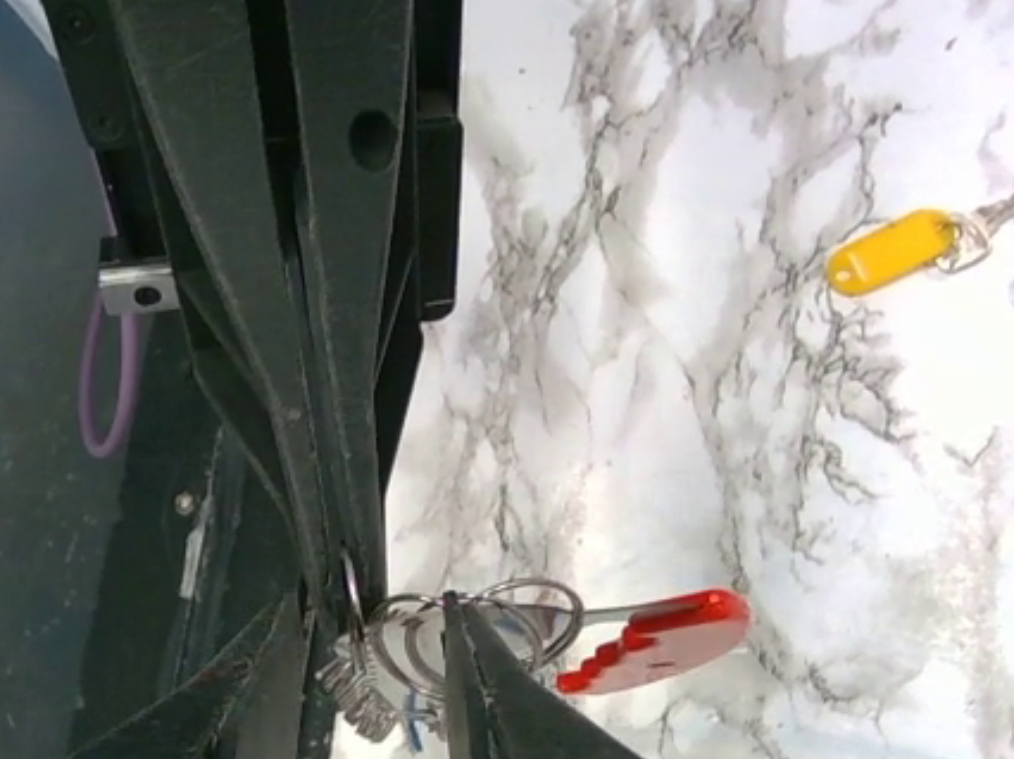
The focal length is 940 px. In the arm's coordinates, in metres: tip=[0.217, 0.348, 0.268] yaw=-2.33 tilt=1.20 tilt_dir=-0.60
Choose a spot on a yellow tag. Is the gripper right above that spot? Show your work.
Yellow tag: pixel (905, 246)
Going straight down, the gripper lands at: (400, 633)
Offset right in the picture ≈ 0.121 m
Offset up in the picture ≈ 0.179 m
Picture right, in the arm's axes = (cos(yaw), sin(yaw)) = (cos(-2.33), sin(-2.33)) = (-0.688, -0.725)
Picture up, in the arm's axes = (-sin(yaw), cos(yaw)) = (0.725, -0.688)
Move = offset right × picture right + offset up × picture up = 0.121 × (-0.688, -0.725) + 0.179 × (0.725, -0.688) = (0.047, -0.211) m
Target = tip + move = (0.217, 0.348) + (0.047, -0.211) = (0.264, 0.137) m
Length of the move = √(0.047² + (-0.211)²) = 0.216 m
Lined up (within 0.02 m)? 0.216 ≥ 0.02, so no
